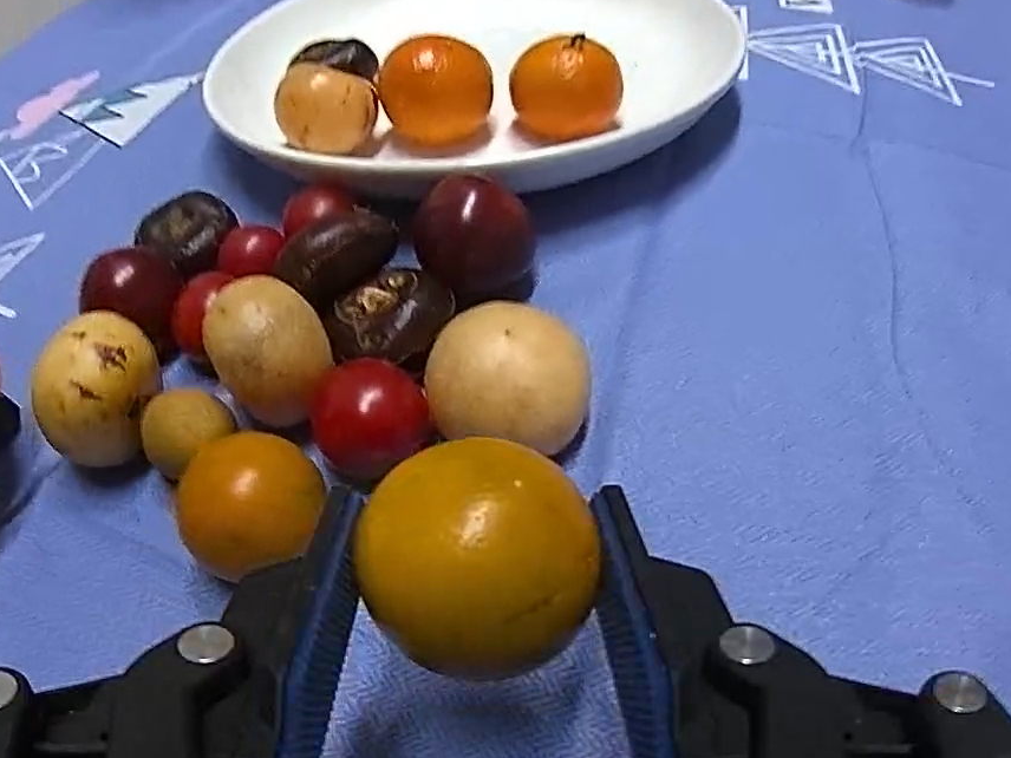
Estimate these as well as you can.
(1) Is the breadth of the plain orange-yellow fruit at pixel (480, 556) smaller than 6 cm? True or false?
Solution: true
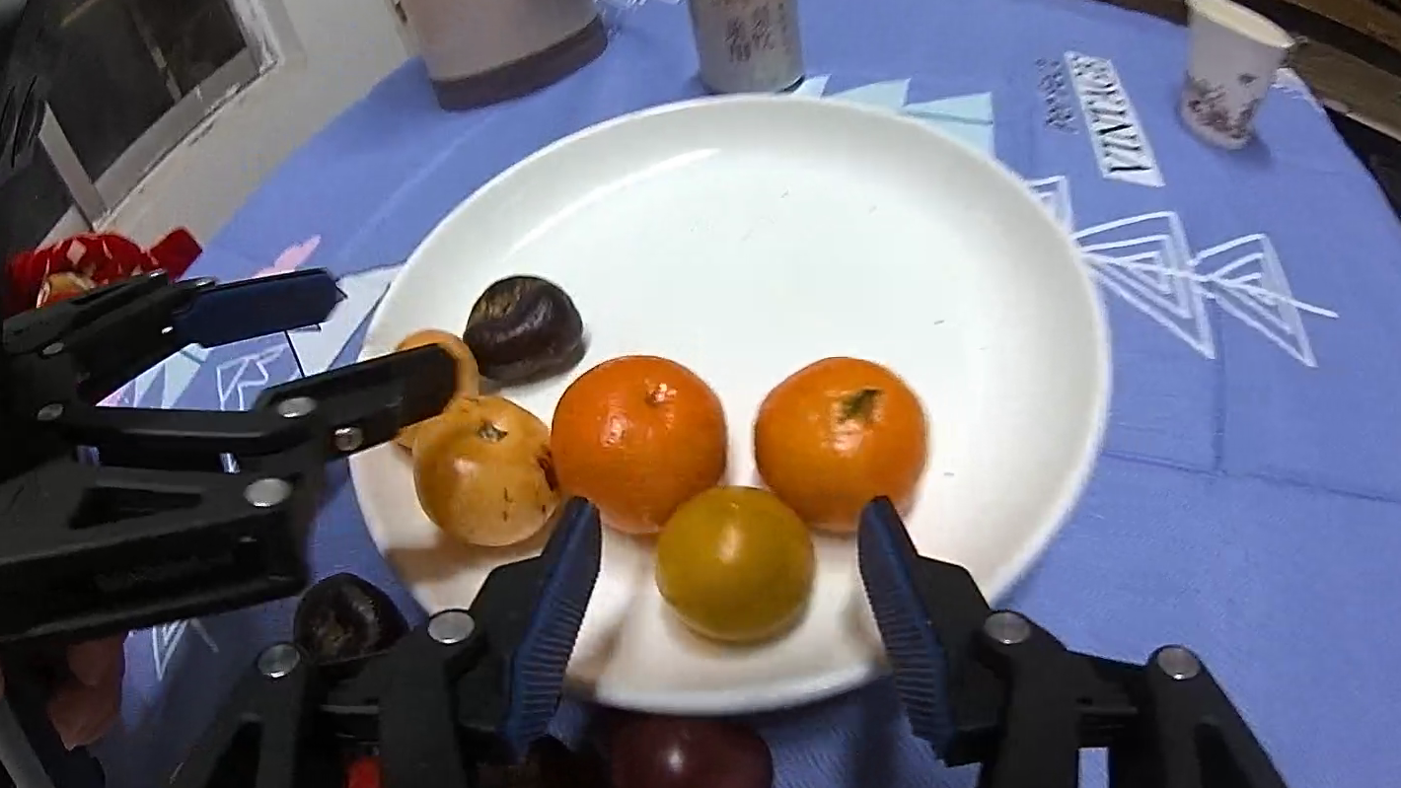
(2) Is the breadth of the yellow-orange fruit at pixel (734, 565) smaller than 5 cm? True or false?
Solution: true
